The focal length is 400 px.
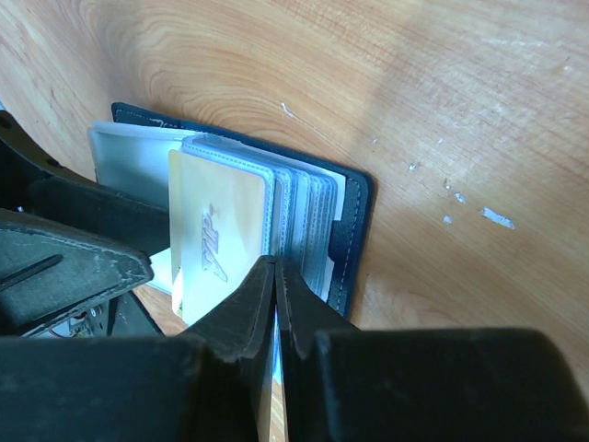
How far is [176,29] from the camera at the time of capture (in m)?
0.175

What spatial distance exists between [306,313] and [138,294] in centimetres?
23.7

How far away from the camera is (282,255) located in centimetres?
14.7

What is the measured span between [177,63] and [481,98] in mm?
137

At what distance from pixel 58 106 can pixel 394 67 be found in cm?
28.6

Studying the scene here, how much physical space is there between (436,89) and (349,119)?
2.9cm

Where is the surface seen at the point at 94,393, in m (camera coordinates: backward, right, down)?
(-0.030, -0.016, 0.014)

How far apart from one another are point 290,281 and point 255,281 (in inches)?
0.40

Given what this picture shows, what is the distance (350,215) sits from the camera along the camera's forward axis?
13.4cm

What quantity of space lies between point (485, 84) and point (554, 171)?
0.027 metres

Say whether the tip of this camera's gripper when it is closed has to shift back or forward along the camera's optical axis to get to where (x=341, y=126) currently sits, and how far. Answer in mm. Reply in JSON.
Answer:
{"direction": "back", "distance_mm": 18}

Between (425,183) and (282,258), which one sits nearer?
(425,183)

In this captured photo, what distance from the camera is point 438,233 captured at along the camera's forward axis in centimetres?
11.9

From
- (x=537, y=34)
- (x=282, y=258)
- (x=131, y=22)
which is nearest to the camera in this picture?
(x=537, y=34)

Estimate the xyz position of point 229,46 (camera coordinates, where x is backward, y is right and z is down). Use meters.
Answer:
(-0.155, -0.026, -0.069)

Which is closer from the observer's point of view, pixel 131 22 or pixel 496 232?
pixel 496 232

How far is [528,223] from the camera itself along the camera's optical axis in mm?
101

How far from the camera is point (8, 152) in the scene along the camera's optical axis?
0.615ft

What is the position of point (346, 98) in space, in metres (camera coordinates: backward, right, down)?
(-0.127, 0.017, -0.039)

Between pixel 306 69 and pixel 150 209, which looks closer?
pixel 306 69

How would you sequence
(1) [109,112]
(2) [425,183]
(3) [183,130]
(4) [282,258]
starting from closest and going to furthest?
(2) [425,183], (4) [282,258], (3) [183,130], (1) [109,112]

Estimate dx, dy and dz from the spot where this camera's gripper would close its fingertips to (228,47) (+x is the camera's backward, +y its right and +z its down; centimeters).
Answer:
(-0.7, -1.5, -8.6)

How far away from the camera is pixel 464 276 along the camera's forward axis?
0.383ft

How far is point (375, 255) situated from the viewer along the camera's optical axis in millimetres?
136

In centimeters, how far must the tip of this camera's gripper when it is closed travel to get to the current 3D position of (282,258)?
1.3

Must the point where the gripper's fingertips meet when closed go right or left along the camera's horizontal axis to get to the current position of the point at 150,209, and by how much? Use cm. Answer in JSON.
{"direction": "left", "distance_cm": 6.0}

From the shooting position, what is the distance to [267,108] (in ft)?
0.496
